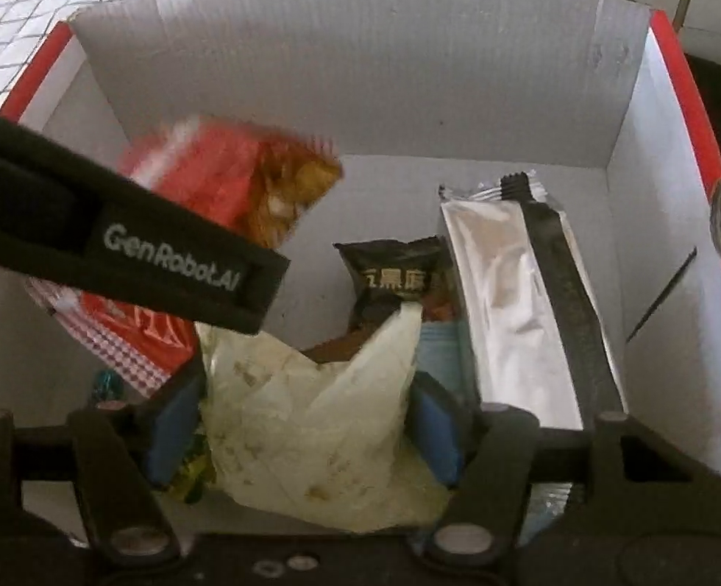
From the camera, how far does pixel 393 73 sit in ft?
0.77

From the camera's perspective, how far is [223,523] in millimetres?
203

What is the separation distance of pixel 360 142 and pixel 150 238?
0.21 meters

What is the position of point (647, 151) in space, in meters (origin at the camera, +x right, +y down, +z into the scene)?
(0.122, -0.057, 0.203)

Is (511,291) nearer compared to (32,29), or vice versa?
(511,291)

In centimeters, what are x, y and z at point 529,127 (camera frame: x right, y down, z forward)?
(8.4, -7.9, 25.2)

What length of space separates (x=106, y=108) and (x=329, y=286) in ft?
0.51

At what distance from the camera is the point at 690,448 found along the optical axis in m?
0.15

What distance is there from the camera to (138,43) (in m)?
0.23

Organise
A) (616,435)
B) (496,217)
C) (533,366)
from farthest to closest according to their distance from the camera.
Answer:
(496,217), (533,366), (616,435)

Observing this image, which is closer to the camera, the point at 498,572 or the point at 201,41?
the point at 498,572

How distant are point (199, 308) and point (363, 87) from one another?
183 mm

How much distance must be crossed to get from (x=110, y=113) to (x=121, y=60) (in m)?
0.04

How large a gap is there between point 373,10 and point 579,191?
0.455 ft

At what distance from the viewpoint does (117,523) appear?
57 mm

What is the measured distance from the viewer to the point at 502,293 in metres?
0.16

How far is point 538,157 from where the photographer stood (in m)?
0.27

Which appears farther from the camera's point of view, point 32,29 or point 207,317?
point 32,29

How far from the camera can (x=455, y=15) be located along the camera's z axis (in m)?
0.20

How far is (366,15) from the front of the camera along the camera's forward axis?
0.687ft

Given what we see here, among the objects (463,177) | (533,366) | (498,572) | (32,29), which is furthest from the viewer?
(32,29)

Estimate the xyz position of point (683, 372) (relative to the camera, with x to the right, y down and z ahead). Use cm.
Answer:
(11.0, 2.8, 16.2)

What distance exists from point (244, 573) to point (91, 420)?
0.152 feet
